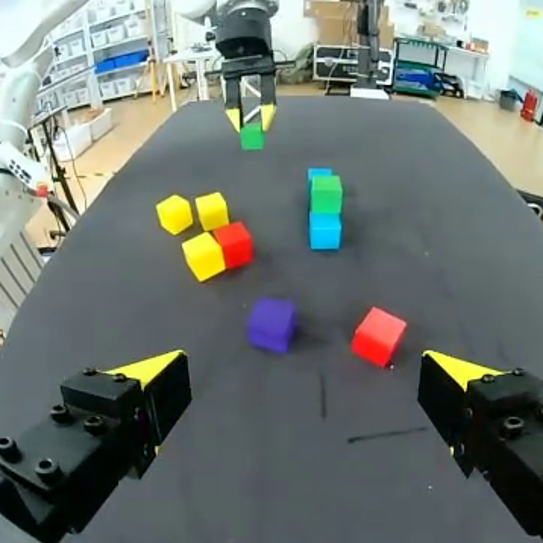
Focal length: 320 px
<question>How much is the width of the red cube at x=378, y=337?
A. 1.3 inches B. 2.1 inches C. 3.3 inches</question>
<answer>A. 1.3 inches</answer>
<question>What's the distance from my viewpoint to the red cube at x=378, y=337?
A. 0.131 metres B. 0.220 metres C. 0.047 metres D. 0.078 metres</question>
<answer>B. 0.220 metres</answer>
